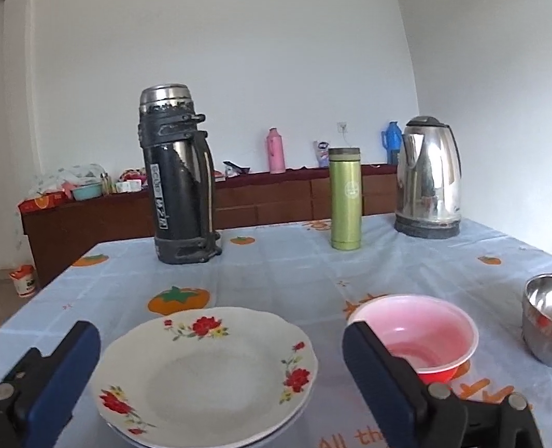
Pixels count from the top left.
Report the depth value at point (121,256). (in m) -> 0.63
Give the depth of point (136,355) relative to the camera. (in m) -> 0.25
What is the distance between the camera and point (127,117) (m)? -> 2.40
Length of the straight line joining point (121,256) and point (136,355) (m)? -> 0.44
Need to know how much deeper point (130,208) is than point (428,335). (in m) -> 1.91
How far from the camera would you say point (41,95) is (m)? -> 2.24
